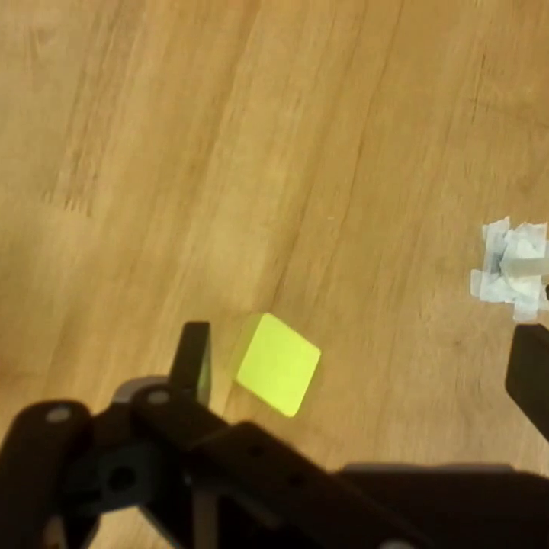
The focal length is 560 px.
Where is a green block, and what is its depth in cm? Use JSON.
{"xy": [280, 357], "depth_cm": 21.6}
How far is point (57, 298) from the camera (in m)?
0.237
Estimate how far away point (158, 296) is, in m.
0.245
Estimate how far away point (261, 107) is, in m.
0.258
